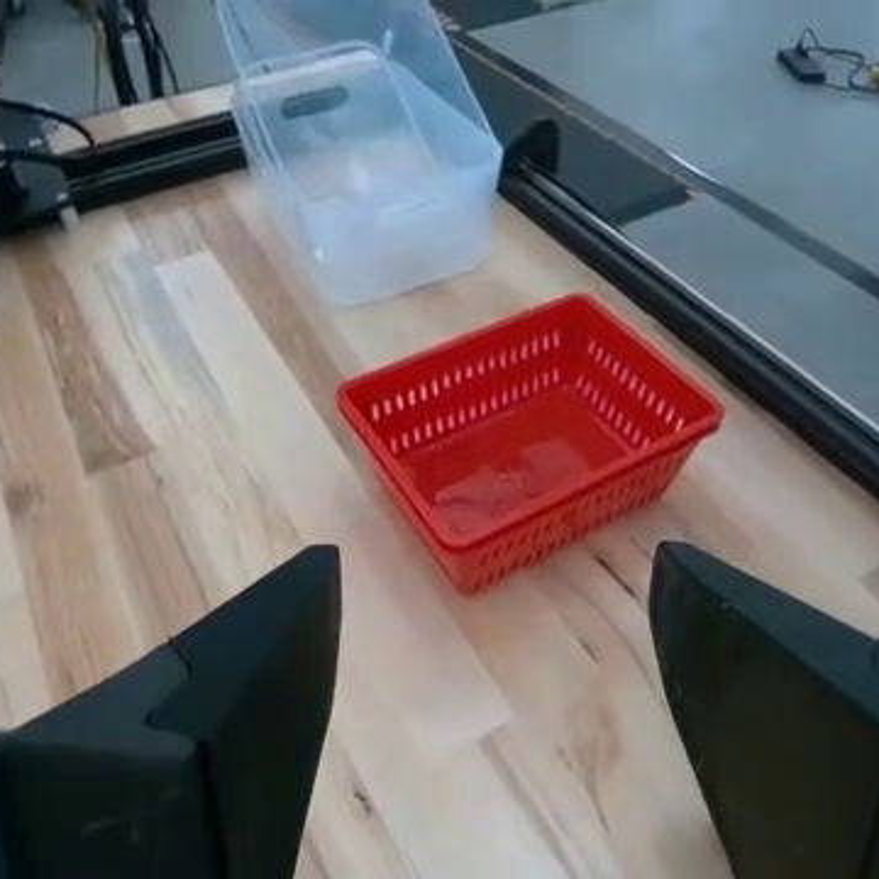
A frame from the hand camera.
Check whether the end effector's approach axis comes within 0.05m of the red basket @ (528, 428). Return a boolean. Answer: False
Along the approach direction, how far is the red basket past the fingertips? (in meters) Leave out the unit. Answer: 0.327
